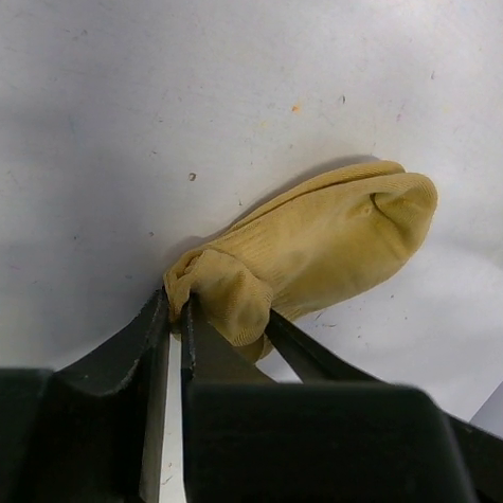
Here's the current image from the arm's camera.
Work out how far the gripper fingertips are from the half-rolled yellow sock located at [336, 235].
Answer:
My estimate: 7.4 centimetres.
